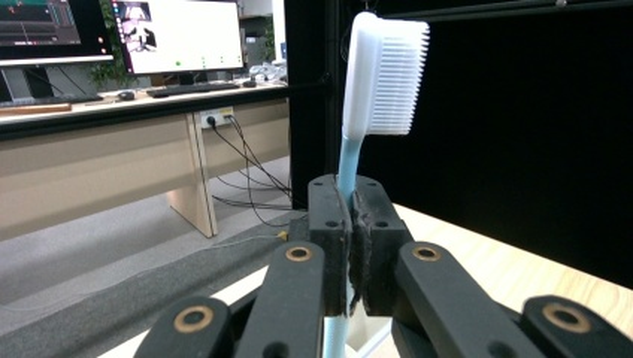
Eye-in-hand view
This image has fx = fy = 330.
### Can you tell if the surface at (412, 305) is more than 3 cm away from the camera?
yep

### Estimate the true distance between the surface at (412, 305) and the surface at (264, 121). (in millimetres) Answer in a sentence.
Measured point to point, the surface at (412, 305) and the surface at (264, 121) are 1682 mm apart.

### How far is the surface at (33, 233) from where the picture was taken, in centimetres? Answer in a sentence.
The surface at (33, 233) sits 177.6 cm from the camera.

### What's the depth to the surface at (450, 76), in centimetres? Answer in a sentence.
From the viewpoint of this photo, the surface at (450, 76) is 108.8 cm away.

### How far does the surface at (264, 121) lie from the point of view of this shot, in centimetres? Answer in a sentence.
Relative to the camera, the surface at (264, 121) sits at a depth of 169.0 cm.

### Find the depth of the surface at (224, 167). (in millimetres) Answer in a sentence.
From the lens, the surface at (224, 167) is about 1609 mm away.

